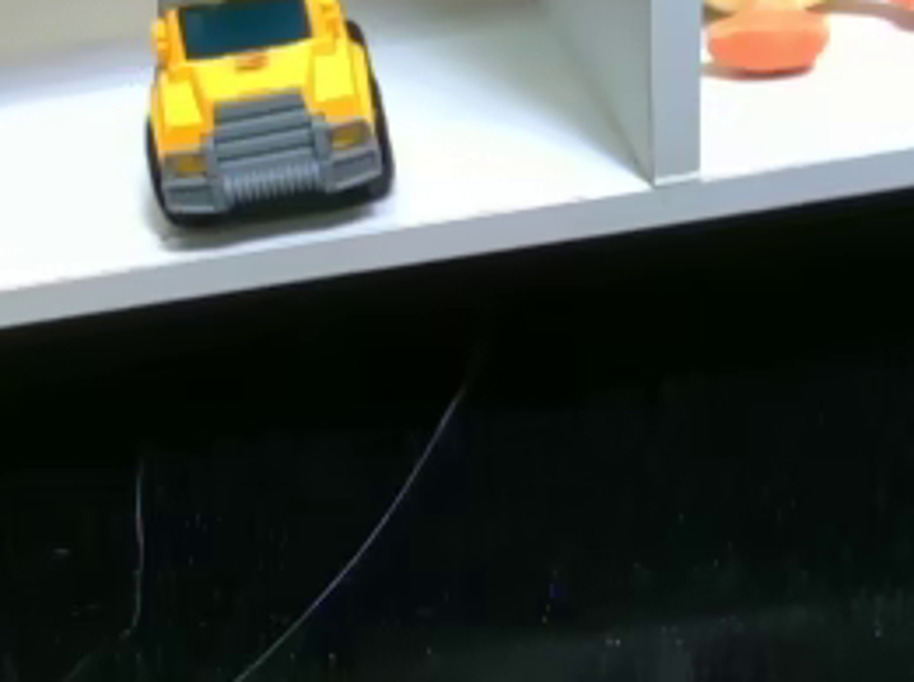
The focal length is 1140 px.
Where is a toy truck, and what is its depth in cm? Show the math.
Position in the image: (264, 138)
Endpoints: (160, 68), (360, 38)
Apparent size = √((360 − 160)² + (68 − 38)²) = 202 px
Actual size ≈ 5.4 cm
Depth = focal length × actual size ÷ apparent size = 1140 × 5.4 ÷ 202 = 30.5 cm
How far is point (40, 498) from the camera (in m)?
0.38
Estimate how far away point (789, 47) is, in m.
0.33
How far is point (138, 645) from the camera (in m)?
0.32
